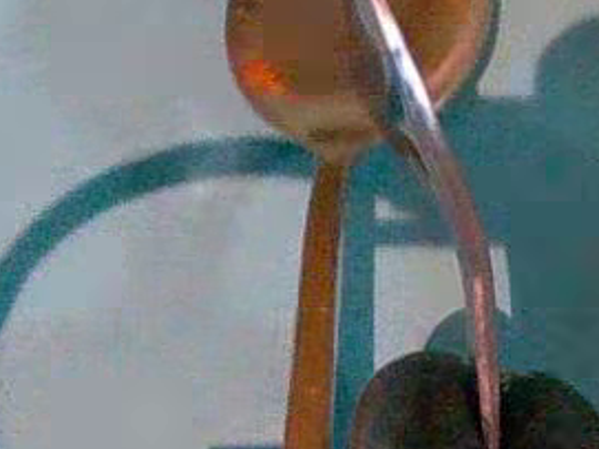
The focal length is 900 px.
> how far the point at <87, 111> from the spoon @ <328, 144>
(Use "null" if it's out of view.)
Approx. 4 centimeters
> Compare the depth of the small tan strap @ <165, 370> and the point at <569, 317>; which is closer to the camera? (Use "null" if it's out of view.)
null
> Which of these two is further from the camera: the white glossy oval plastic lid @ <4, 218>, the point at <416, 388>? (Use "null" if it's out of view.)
null
